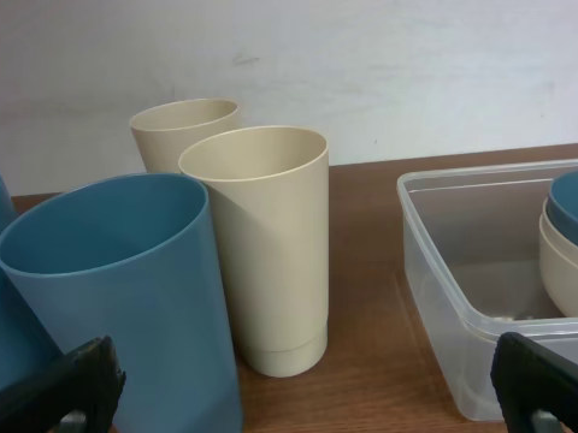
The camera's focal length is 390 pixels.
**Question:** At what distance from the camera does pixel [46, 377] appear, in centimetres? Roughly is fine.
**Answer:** Around 7 centimetres.

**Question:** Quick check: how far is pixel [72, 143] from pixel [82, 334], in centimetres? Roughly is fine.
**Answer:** Somewhere around 53 centimetres.

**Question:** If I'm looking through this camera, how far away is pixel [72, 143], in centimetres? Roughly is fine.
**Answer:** 60 centimetres.

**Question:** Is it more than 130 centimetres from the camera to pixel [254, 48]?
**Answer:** no

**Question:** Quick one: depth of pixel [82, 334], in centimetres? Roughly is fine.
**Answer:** I'd say 16 centimetres.

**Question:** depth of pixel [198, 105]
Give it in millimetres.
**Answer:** Its depth is about 364 millimetres.

